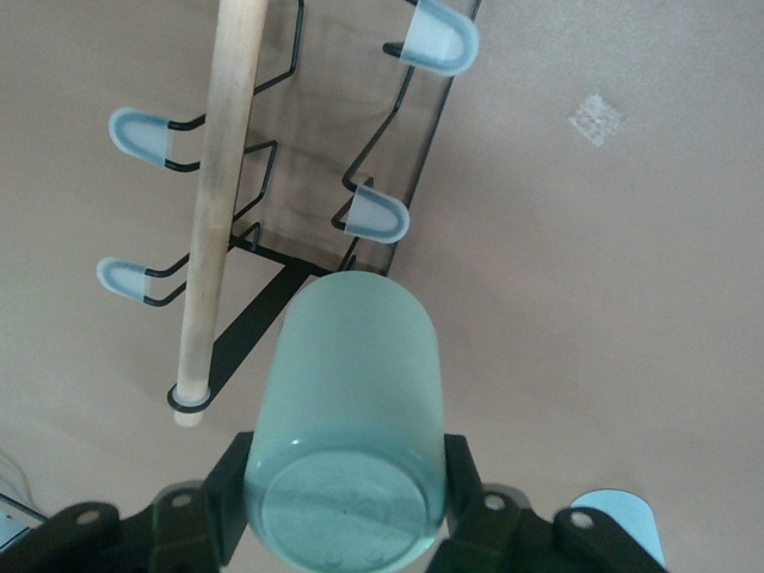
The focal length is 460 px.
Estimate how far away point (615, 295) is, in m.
0.338
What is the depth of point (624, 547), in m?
0.096
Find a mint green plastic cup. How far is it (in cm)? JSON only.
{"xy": [346, 474], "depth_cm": 11.7}
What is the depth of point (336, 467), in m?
0.117
